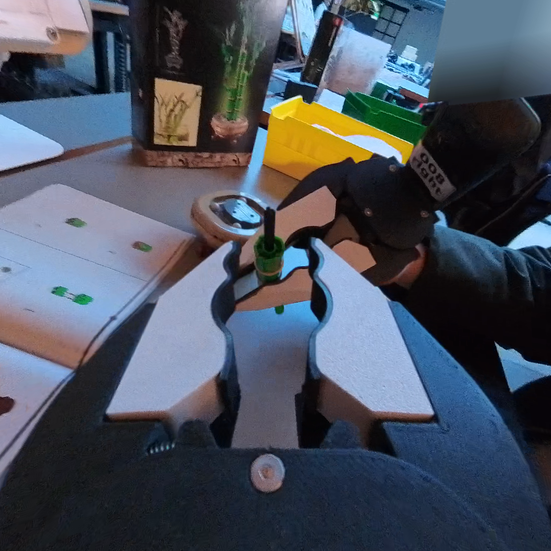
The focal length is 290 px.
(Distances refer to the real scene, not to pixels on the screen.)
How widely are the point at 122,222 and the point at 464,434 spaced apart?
0.359 metres

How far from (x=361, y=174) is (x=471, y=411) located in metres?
0.177

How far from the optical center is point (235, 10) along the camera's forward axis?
368 mm

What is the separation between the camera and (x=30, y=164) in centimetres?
36.2

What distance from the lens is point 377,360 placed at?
0.075 meters

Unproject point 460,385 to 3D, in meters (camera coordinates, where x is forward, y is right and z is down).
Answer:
(0.069, 0.043, 0.026)

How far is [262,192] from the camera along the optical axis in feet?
1.609

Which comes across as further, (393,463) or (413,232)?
(413,232)

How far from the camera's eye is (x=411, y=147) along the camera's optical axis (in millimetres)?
644

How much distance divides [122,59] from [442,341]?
2615 millimetres

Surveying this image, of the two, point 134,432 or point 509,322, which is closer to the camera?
point 134,432

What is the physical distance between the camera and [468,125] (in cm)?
14.0

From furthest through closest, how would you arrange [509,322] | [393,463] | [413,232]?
[509,322], [413,232], [393,463]

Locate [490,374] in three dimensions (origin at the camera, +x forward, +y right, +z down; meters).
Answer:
(0.307, 0.224, 0.103)

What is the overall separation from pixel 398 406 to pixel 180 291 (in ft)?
0.238

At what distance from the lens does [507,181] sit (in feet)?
3.028

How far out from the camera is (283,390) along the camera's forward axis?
246mm

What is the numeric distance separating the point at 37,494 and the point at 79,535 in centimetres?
1.5

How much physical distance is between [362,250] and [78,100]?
2.029 feet

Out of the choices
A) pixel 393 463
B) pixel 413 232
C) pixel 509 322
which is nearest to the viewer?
pixel 393 463

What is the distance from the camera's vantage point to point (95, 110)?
52.4cm

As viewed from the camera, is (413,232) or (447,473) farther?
(413,232)

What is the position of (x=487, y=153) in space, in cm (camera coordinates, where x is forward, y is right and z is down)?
(14.1, 10.3, -5.9)
